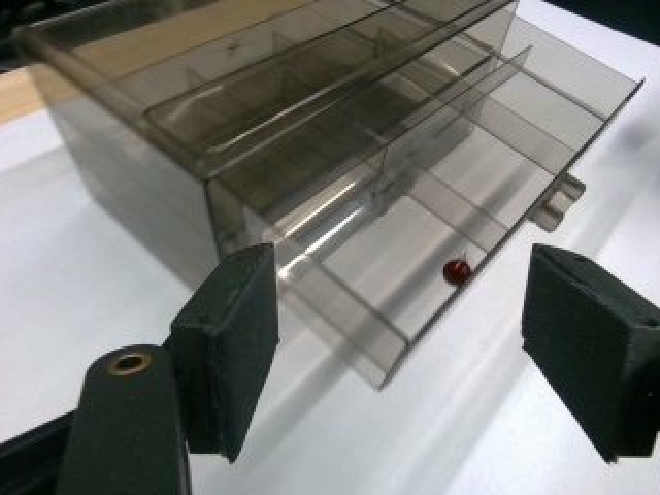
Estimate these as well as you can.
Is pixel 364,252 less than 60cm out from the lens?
yes
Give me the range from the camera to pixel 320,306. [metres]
About 0.151m.
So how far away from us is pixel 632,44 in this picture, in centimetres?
Depth: 45.7cm.
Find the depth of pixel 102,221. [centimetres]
27.0cm from the camera.
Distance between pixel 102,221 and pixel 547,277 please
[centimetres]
The distance is about 25.4cm.
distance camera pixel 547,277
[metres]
Close to 0.086m.
